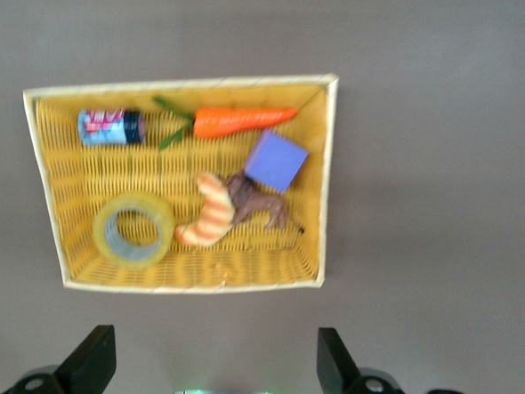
If this photo were flipped vertically, which side would the yellow basket located at (x=48, y=186) be on, right or left?
Answer:
Left
In top-left-origin pixel coordinates, is the y of the croissant toy located at (x=206, y=212) minus the y of the carrot located at (x=242, y=119) negative or positive?
Answer:
Positive
Cropping away the upper part of the picture bit by bit, which of the carrot located at (x=242, y=119) or the croissant toy located at (x=206, y=212) is the last to remain?
Answer:
The croissant toy
For the shortest reach from an image edge to the yellow basket located at (x=48, y=186), should the arm enter from the left or right edge?
Answer:
Left
